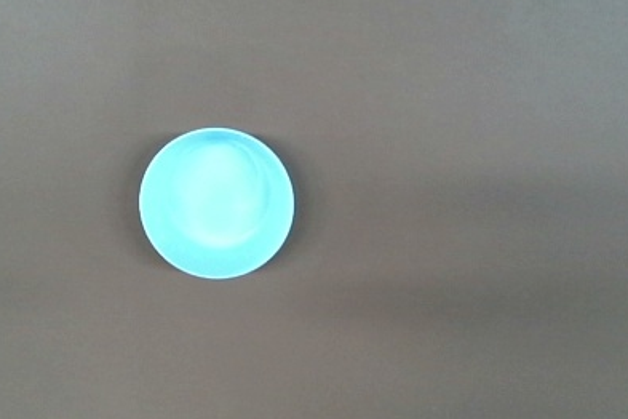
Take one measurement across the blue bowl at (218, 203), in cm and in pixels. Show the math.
Physical size ≈ 12.4 cm
Edges: (138, 203), (296, 203)
Size in pixels = 296 − 138 = 158 px
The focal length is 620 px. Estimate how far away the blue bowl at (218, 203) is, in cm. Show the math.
Distance from the camera = focal length × physical size / size in pixels = 620 × 12.4 / 158 = 48.7 cm
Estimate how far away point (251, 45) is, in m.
0.491
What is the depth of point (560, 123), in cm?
50.8
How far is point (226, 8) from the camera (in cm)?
48.4
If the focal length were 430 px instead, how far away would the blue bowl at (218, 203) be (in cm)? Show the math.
Distance from the camera = focal length × physical size / size in pixels = 430 × 12.4 / 158 = 33.7 cm
